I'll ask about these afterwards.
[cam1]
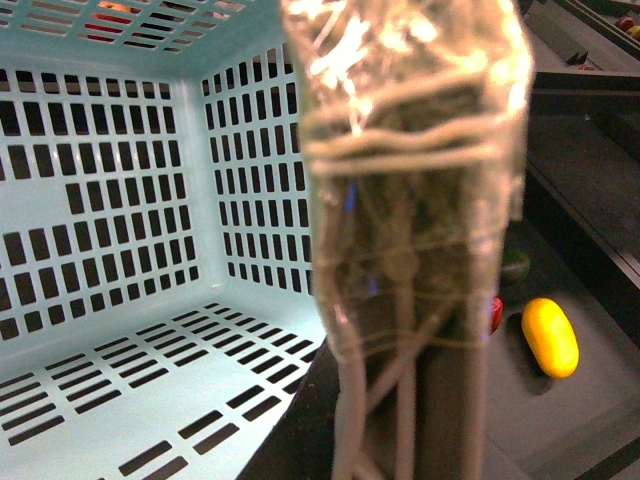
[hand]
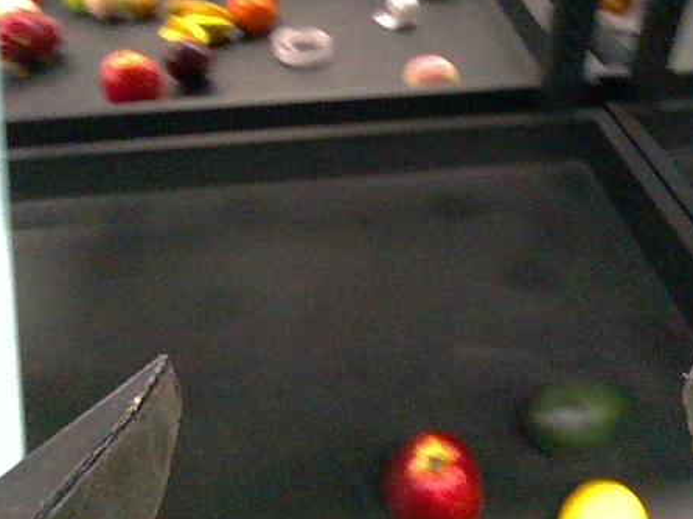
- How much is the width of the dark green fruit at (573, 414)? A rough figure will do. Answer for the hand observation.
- 52 millimeters
